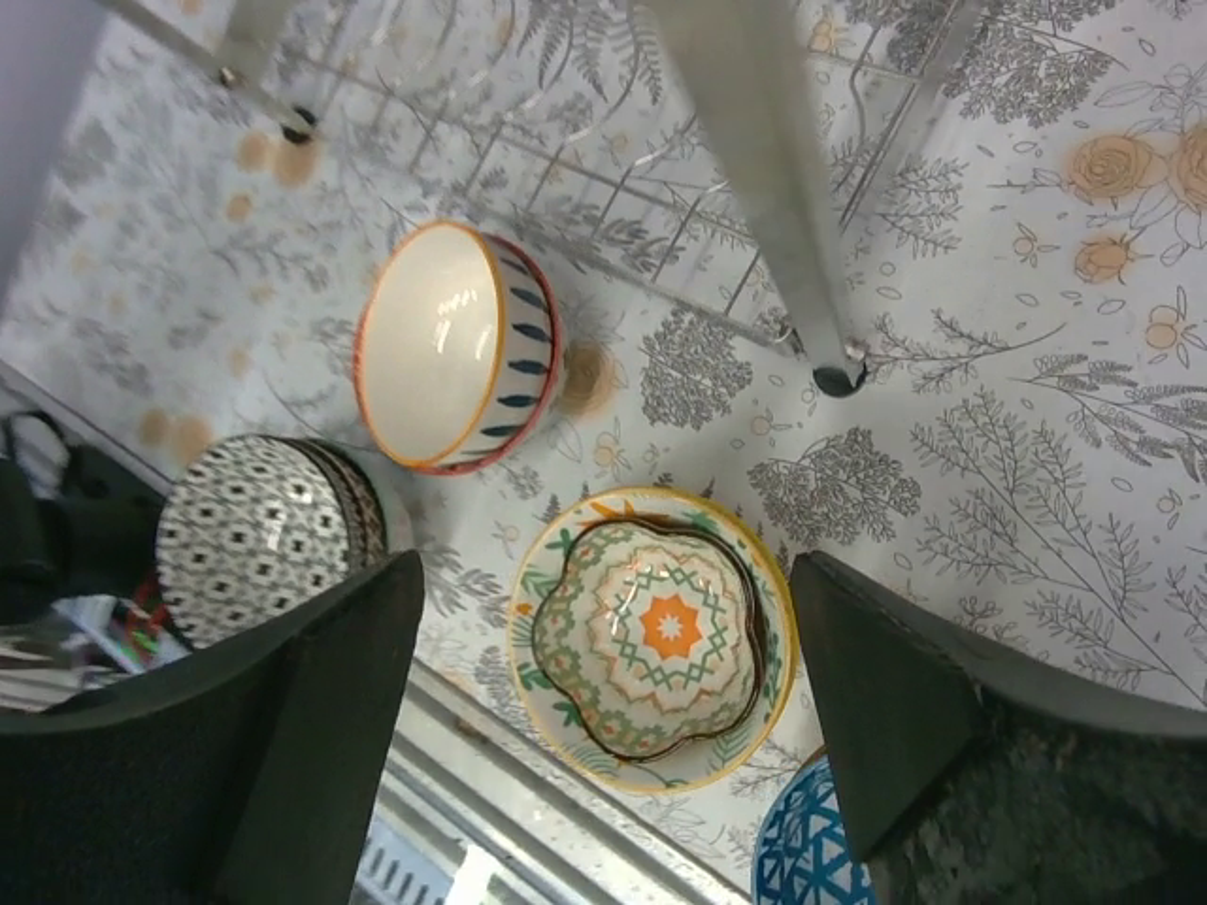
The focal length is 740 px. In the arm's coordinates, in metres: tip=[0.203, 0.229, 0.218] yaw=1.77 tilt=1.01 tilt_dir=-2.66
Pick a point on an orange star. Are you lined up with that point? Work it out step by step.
Orange star: pixel (668, 623)
Spot straight below the gripper: (760, 537)
Gap right in the picture ≈ -0.050 m
Gap up in the picture ≈ -0.039 m
Picture right, in the arm's axes = (cos(yaw), sin(yaw)) = (cos(1.77), sin(1.77)) = (-0.198, 0.980)
Picture up, in the arm's axes = (-sin(yaw), cos(yaw)) = (-0.980, -0.198)
Move = gap right · picture right + gap up · picture up = -0.050 · (-0.198, 0.980) + (-0.039) · (-0.980, -0.198) = (0.048, -0.041) m
Goal = tip + move = (0.203, 0.229) + (0.048, -0.041) = (0.251, 0.188) m
Length of the move = √(0.048² + (-0.041)²) = 0.063 m
Lined up (within 0.02 m)? 0.063 ≥ 0.02, so no
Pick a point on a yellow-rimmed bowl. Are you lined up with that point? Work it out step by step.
Yellow-rimmed bowl: pixel (698, 762)
Spot straight below the gripper: (760, 537)
Gap right in the picture ≈ -0.026 m
Gap up in the picture ≈ -0.087 m
Picture right, in the arm's axes = (cos(yaw), sin(yaw)) = (cos(1.77), sin(1.77)) = (-0.198, 0.980)
Picture up, in the arm's axes = (-sin(yaw), cos(yaw)) = (-0.980, -0.198)
Move = gap right · picture right + gap up · picture up = -0.026 · (-0.198, 0.980) + (-0.087) · (-0.980, -0.198) = (0.090, -0.008) m
Goal = tip + move = (0.203, 0.229) + (0.090, -0.008) = (0.293, 0.221) m
Length of the move = √(0.090² + (-0.008)²) = 0.090 m
Lined up (within 0.02 m)? 0.090 ≥ 0.02, so no
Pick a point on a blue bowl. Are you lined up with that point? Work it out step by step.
Blue bowl: pixel (802, 866)
Spot straight below the gripper: (760, 537)
Gap right in the picture ≈ 0.016 m
Gap up in the picture ≈ -0.112 m
Picture right, in the arm's axes = (cos(yaw), sin(yaw)) = (cos(1.77), sin(1.77)) = (-0.198, 0.980)
Picture up, in the arm's axes = (-sin(yaw), cos(yaw)) = (-0.980, -0.198)
Move = gap right · picture right + gap up · picture up = 0.016 · (-0.198, 0.980) + (-0.112) · (-0.980, -0.198) = (0.107, 0.038) m
Goal = tip + move = (0.203, 0.229) + (0.107, 0.038) = (0.310, 0.267) m
Length of the move = √(0.107² + 0.038²) = 0.114 m
Lined up (within 0.02 m)? 0.114 ≥ 0.02, so no
